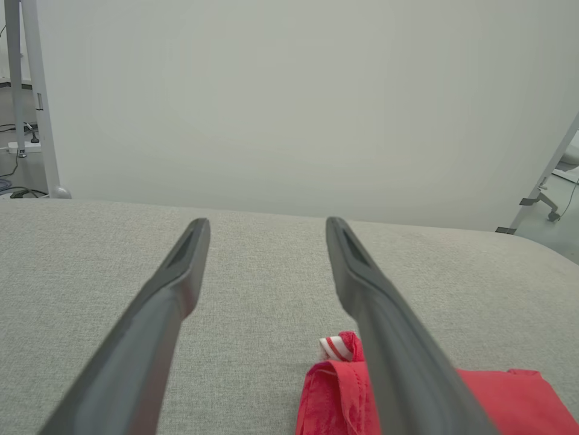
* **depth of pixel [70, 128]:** 22.8 in
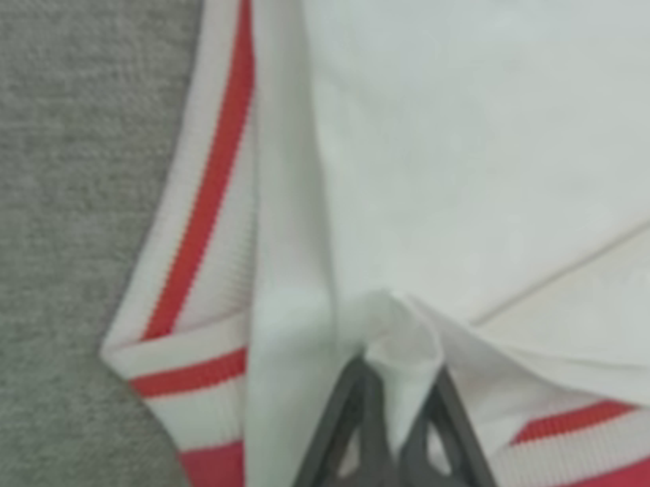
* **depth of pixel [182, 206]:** 4.4 in
